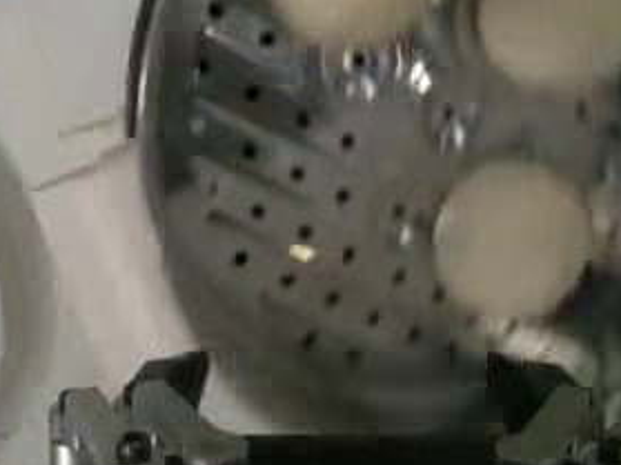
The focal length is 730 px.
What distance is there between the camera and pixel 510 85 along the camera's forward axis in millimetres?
344

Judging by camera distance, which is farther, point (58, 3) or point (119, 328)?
point (58, 3)

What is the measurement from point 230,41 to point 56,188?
9.8 centimetres

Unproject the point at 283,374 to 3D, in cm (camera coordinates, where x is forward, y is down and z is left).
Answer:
(34.3, 6.6, 1.2)

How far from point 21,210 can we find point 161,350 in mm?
210

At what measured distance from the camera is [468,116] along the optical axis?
0.342 meters

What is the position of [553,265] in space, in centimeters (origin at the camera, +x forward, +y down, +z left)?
(32.1, 1.4, -10.7)

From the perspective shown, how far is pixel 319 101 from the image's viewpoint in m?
0.321

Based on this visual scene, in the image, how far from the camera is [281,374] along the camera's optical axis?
34.1cm

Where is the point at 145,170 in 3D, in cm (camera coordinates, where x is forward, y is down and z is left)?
(25.5, -2.2, 5.8)

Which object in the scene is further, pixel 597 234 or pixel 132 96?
pixel 597 234

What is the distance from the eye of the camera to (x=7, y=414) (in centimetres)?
47.1

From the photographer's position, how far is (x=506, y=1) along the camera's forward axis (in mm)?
312

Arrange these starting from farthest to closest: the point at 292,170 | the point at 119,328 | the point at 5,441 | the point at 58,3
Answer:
the point at 5,441
the point at 58,3
the point at 292,170
the point at 119,328

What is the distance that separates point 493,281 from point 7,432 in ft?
1.083

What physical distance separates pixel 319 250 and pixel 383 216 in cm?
3.4

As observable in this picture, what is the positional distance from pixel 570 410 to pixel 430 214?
17.9cm

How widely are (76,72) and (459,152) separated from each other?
232 millimetres

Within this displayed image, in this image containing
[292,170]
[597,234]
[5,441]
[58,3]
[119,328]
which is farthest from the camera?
[5,441]

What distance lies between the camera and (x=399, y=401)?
0.368 metres

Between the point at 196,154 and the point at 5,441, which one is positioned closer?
the point at 196,154

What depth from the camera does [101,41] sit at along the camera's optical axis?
0.427 metres

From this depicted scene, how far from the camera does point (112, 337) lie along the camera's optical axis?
0.276m
